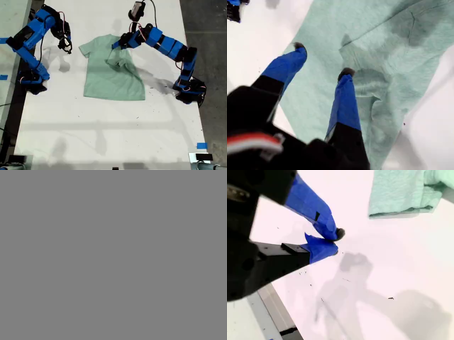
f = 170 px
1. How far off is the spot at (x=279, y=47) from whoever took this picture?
approx. 359 millimetres
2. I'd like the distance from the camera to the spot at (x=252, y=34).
approx. 395 millimetres
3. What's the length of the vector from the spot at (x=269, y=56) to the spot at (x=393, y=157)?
approx. 312 millimetres
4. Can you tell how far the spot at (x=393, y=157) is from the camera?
approx. 262 millimetres
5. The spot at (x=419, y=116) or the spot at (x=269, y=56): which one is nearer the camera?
the spot at (x=419, y=116)
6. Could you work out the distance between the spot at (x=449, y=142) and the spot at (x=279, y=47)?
approx. 332 millimetres
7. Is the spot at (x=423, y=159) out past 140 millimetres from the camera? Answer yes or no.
yes
